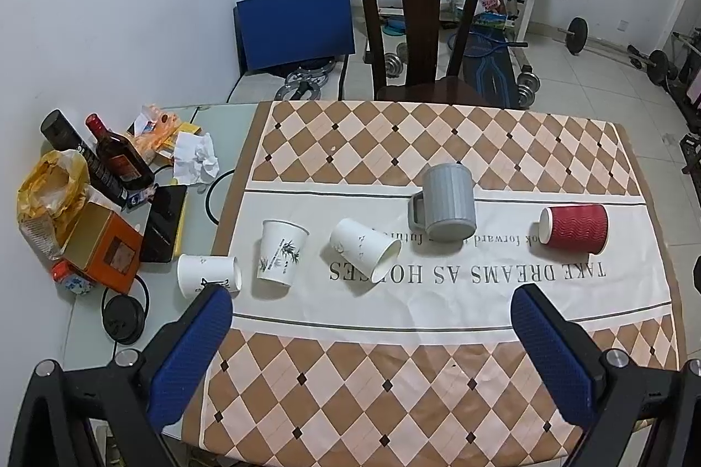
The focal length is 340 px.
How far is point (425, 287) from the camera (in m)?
0.49
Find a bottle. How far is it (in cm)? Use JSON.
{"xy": [116, 152], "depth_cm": 50.0}
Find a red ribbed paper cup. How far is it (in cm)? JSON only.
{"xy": [580, 229], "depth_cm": 46.3}
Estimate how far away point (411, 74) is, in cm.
119.0
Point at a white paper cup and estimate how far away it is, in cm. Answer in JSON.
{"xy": [368, 249], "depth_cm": 45.8}
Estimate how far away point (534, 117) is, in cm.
68.6
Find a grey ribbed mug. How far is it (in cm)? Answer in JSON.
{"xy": [442, 209], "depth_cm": 48.1}
